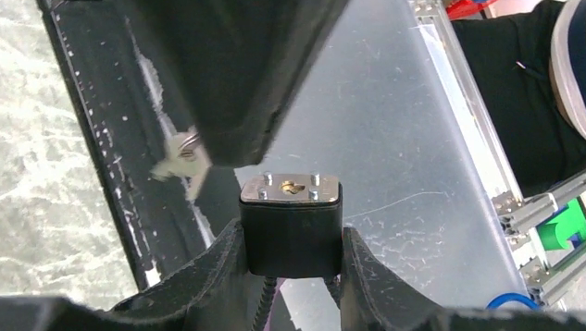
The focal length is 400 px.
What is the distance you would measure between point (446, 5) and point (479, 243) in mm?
1097

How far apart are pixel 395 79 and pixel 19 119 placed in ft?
1.51

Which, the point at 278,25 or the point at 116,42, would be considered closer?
the point at 278,25

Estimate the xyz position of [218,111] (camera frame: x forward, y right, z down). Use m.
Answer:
(0.102, -0.018, -0.013)

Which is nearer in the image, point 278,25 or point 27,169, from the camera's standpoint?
point 278,25

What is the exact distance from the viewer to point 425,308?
0.07 metres

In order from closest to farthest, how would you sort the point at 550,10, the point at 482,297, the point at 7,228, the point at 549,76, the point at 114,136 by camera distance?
the point at 7,228 → the point at 114,136 → the point at 482,297 → the point at 549,76 → the point at 550,10

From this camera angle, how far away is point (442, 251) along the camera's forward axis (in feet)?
1.76

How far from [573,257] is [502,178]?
190 mm

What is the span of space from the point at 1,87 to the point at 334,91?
1.158 feet

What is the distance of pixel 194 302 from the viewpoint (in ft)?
0.25

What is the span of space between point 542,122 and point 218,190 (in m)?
0.78

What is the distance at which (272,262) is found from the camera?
0.13m

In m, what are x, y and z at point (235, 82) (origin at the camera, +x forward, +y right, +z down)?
(0.095, -0.013, -0.019)

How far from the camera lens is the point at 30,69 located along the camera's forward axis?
0.39 metres

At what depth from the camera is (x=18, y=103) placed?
372 mm

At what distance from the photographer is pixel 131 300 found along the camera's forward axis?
7.8cm

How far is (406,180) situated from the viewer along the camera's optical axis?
54.3cm

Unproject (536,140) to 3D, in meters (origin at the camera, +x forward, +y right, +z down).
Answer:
(0.852, 0.539, -0.055)

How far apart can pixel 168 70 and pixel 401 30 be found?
591mm

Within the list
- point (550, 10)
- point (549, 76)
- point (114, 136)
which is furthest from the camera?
point (550, 10)

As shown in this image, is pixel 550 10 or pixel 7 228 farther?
pixel 550 10

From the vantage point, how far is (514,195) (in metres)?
0.64
